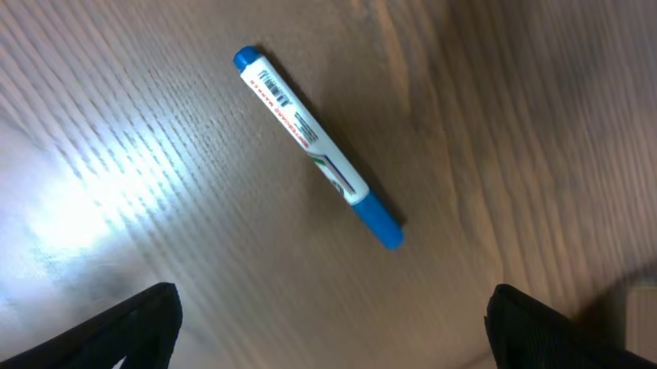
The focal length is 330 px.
Camera distance of point (x=269, y=345)?
22.2 cm

How far from the camera would you say point (x=274, y=303) is?
21.5 cm

From the camera's point of view, which is nearer: point (x=642, y=119) or point (x=6, y=261)?
Point (x=6, y=261)

Compute the depth of point (x=80, y=313) in camera coordinates.
20.0 cm

What distance is point (x=396, y=95) from the camera at?
19.2 cm

Please report the distance between the lens and point (x=519, y=185).
21.8 cm

